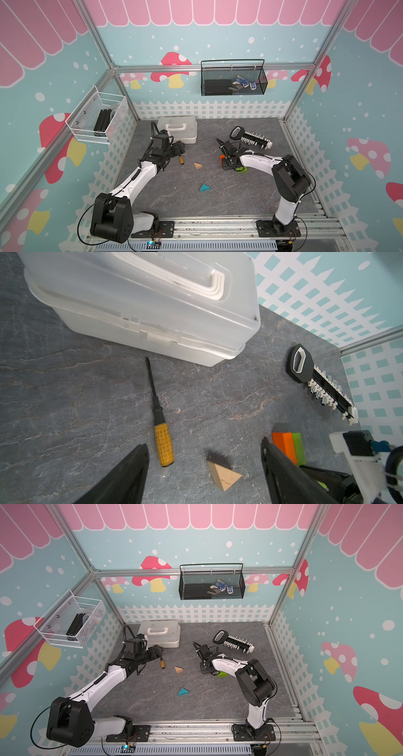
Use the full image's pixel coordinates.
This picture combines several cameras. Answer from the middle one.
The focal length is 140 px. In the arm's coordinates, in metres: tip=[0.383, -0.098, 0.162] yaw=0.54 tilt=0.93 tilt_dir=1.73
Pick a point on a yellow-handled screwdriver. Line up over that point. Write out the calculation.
Yellow-handled screwdriver: pixel (163, 444)
Going straight down, the gripper lands at: (163, 443)
Error right in the picture ≈ 0.000 m
Error up in the picture ≈ -0.001 m
Picture right, in the arm's axes = (cos(yaw), sin(yaw)) = (cos(0.54), sin(0.54)) = (0.858, 0.514)
Picture up, in the arm's axes = (-sin(yaw), cos(yaw)) = (-0.514, 0.858)
Move = error right × picture right + error up × picture up = 0.000 × (0.858, 0.514) + (-0.001) × (-0.514, 0.858) = (0.001, -0.001) m
Goal = tip + move = (0.383, -0.098) + (0.001, -0.001) = (0.384, -0.099) m
Length of the move = √(0.001² + (-0.001)²) = 0.001 m
Lined up to begin with (within 0.02 m)? 0.001 < 0.02, so yes
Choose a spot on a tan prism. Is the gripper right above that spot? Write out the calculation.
Tan prism: pixel (223, 474)
Going straight down, the gripper lands at: (163, 443)
Error right in the picture ≈ 0.096 m
Error up in the picture ≈ -0.044 m
Picture right, in the arm's axes = (cos(yaw), sin(yaw)) = (cos(0.54), sin(0.54)) = (0.858, 0.514)
Picture up, in the arm's axes = (-sin(yaw), cos(yaw)) = (-0.514, 0.858)
Move = error right × picture right + error up × picture up = 0.096 × (0.858, 0.514) + (-0.044) × (-0.514, 0.858) = (0.105, 0.012) m
Goal = tip + move = (0.383, -0.098) + (0.105, 0.012) = (0.488, -0.086) m
Length of the move = √(0.105² + 0.012²) = 0.106 m
Lined up (within 0.02 m)? 0.106 ≥ 0.02, so no
